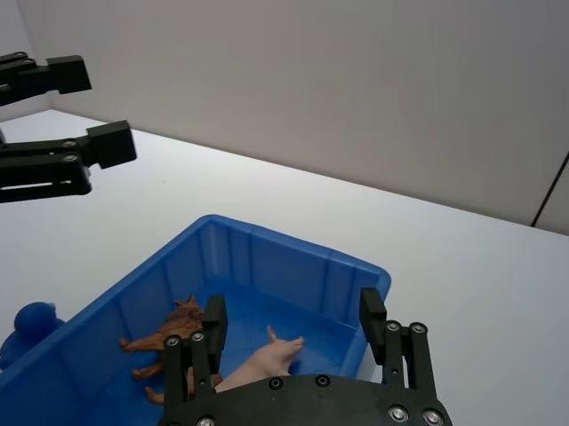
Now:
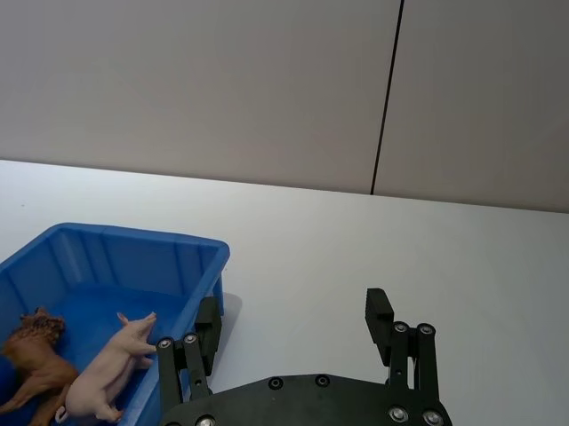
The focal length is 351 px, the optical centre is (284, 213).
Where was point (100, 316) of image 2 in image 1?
[235, 317]
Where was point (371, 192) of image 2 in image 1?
[532, 223]
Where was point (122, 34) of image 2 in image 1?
[282, 19]
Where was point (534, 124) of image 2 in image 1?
out of view
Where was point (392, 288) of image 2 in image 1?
out of view
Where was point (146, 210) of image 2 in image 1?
[277, 206]
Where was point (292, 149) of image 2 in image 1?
[445, 162]
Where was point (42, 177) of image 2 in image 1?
[180, 154]
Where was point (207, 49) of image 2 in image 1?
[371, 41]
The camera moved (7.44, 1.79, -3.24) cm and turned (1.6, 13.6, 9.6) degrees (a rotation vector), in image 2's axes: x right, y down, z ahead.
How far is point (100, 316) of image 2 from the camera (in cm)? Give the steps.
In image 1: (235, 317)
Lens distortion: small
Corrected for the turn = (235, 317) rotated by (-1.6, -13.6, -9.6) degrees = (166, 349)
Shift in x = 166 - 100 = 66 px
Pixels from centre = 166 - 284 = -118 px
Depth = (focal length * move right - pixels from centre * move ahead) / shift = (351 * 7.44 - (-118) * (-3.24)) / 66 = (2611.44 - 382.32) / 66 = 2229.12 / 66 = 33.8 cm
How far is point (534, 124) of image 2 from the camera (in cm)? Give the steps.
In image 1: out of view, so can't triangulate
Estimated depth ~ 45.7 cm
